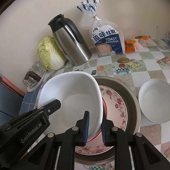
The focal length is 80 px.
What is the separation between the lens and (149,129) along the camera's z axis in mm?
131

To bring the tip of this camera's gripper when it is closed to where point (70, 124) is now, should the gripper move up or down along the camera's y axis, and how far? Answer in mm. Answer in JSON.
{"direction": "down", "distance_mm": 30}

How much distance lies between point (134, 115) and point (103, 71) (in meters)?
0.213

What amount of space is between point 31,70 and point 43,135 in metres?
0.542

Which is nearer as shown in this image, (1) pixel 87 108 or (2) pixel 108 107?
(1) pixel 87 108

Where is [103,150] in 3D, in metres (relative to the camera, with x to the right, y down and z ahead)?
(0.033, 0.126, 0.115)

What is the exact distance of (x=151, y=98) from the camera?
156mm

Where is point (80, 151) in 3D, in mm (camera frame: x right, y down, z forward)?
(-14, 143, 132)

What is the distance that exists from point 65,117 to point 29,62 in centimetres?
76.1

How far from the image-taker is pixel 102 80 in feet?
0.732

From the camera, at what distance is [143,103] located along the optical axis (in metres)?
0.155

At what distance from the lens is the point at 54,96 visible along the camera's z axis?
14.8cm

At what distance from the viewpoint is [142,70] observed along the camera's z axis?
23.2 cm

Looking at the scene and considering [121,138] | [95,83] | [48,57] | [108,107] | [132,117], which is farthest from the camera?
[48,57]

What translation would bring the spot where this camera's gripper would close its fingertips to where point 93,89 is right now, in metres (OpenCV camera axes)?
(-0.001, -0.041, -0.006)

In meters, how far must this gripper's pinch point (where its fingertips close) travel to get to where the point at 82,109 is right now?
0.032

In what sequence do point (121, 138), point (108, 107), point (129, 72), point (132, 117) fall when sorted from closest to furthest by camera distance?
point (121, 138) < point (132, 117) < point (108, 107) < point (129, 72)

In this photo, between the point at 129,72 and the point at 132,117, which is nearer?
the point at 132,117

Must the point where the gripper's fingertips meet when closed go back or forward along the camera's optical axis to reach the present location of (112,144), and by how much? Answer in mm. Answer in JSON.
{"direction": "back", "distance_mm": 69}

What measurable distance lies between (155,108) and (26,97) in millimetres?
802

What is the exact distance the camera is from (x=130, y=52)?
304 mm

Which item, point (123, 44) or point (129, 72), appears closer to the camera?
point (129, 72)

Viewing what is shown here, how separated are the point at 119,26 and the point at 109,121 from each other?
46.7 centimetres

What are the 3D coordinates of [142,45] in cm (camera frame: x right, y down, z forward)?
(27.2, -20.2, 28.2)

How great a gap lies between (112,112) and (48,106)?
0.145 metres

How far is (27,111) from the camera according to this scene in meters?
0.426

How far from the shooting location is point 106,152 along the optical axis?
0.109 metres
